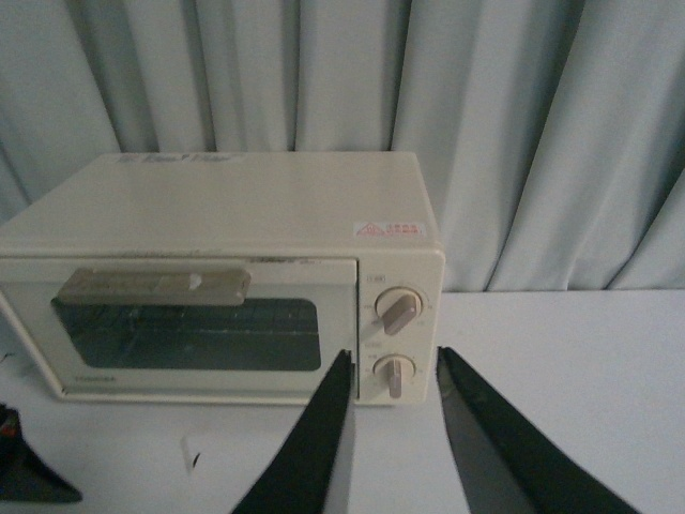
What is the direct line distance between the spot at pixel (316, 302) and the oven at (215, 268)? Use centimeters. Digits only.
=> 8.0
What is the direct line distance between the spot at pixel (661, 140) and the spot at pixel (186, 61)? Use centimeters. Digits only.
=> 50.0
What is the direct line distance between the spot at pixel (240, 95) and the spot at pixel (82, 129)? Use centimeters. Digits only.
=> 17.5
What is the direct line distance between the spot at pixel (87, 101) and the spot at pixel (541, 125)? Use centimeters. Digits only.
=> 47.5
